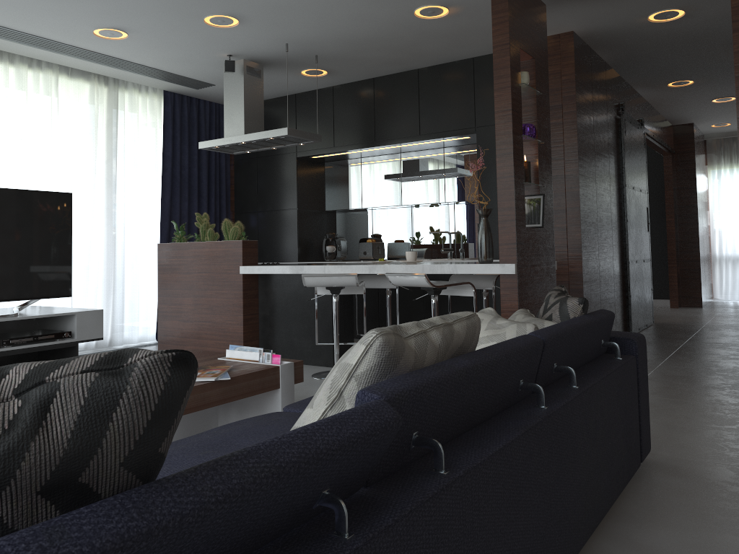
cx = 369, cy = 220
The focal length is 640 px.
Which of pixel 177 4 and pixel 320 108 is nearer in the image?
pixel 177 4

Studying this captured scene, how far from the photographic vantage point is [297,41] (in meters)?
5.12

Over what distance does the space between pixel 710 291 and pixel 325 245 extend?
6291 mm

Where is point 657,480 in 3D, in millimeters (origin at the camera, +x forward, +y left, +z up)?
(2293, -1037, -938)

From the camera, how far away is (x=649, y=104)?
24.8 feet

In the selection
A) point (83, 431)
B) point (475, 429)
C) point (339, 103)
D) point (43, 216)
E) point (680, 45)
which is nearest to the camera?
point (83, 431)

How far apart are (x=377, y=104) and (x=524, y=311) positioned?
4.07 metres

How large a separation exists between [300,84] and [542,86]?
284 centimetres

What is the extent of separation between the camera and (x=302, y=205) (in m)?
6.77

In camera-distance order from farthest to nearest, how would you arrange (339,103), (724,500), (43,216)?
1. (339,103)
2. (43,216)
3. (724,500)

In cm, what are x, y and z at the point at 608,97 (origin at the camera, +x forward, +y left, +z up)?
(588, -221, 114)

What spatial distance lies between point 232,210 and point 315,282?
330 centimetres

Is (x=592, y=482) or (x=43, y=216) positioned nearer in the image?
(x=592, y=482)

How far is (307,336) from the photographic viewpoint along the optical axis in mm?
4850

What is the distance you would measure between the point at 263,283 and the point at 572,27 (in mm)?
3149

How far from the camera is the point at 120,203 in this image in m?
6.14

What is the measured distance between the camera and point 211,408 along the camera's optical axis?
9.98ft

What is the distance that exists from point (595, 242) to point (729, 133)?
5842 millimetres

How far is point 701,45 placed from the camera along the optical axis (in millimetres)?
5432

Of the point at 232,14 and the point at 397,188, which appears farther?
the point at 397,188

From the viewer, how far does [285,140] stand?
5.36 meters

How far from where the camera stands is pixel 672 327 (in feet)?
21.7

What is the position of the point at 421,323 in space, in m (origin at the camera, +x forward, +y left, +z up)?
(1.37, -0.11, -0.22)
